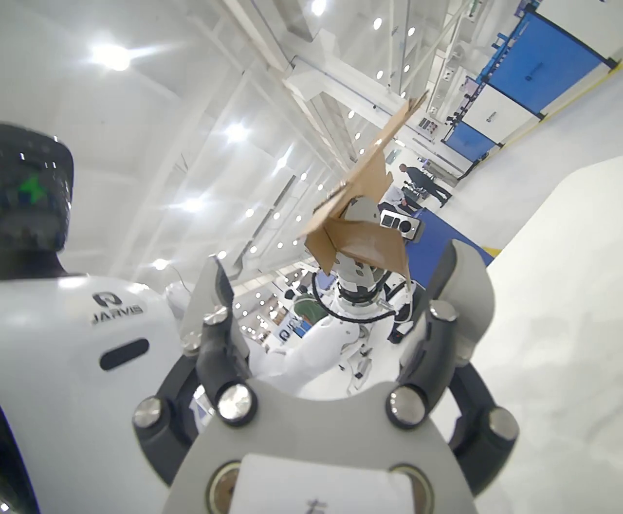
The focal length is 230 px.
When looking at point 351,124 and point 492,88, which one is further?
point 351,124

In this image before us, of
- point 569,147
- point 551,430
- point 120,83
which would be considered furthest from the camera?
point 120,83

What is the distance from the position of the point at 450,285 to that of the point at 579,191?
0.72m

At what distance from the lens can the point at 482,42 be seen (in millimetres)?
3915

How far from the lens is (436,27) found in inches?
192.79

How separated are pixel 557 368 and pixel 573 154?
9.280ft

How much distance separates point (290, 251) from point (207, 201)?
3.46 m

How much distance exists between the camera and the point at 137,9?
2.14m

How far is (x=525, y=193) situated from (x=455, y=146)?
363.1 centimetres

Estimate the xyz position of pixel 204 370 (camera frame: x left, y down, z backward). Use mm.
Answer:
(34, 38, -67)

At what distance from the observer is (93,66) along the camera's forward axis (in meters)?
2.12

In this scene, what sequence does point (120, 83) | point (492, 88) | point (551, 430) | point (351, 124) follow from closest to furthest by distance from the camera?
point (551, 430) → point (120, 83) → point (492, 88) → point (351, 124)

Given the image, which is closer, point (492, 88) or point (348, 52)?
point (492, 88)

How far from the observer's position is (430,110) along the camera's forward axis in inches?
221.25

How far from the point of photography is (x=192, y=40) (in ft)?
9.17

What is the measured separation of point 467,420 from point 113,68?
3.75 meters

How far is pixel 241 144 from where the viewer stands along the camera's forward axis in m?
4.60

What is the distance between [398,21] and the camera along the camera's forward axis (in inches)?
190.68

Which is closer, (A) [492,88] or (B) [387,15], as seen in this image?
(A) [492,88]

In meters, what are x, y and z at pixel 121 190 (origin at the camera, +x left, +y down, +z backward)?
(2.794, -0.754, -3.077)

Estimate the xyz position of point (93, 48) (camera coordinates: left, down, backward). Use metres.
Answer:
(2.304, -1.960, -2.029)

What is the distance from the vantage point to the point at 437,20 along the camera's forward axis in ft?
15.71

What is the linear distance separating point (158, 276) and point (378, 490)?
5684 mm
